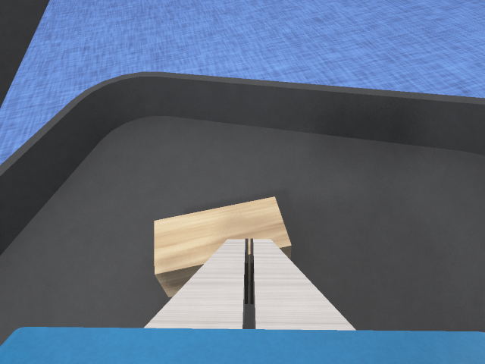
### Next target the tray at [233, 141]: what gripper-frame move gets the fingertips there (cm)?
1.2cm left; 2.0cm up; 12.0cm forward.

### Along the approach axis only, how far from the fingertips to the point at [114, 64] (cm)?
About 24.3cm.

### Looking at the wrist feed, should the fingers be moved up or down to point at the point at [114, 64]?
Up.

### Is the point at [28, 80] higher or lower than the gripper's aim point in the wrist camera, and by what distance (cm)?
6.0cm up.

### Forward gap along the tool axis between gripper tips and the block (cm)?
About 2.7cm.

### Euclidean distance, fingertips → the point at [54, 231] (cm)?
About 13.0cm.

